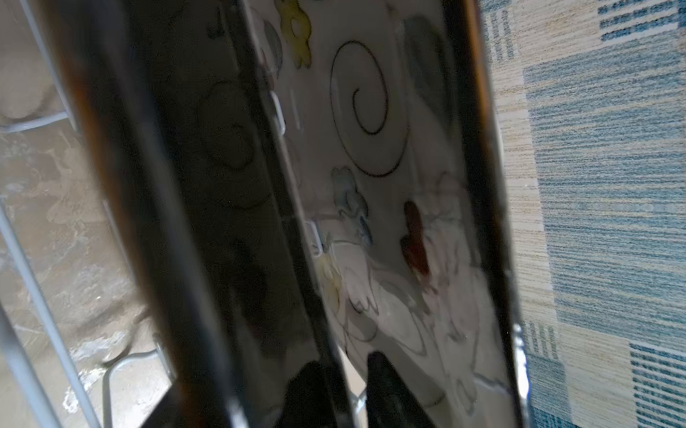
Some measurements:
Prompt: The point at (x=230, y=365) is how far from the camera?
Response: It's about 7.2 centimeters away.

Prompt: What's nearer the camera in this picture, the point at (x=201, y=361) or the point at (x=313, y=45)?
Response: The point at (x=201, y=361).

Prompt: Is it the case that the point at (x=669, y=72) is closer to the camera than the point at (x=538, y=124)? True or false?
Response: True

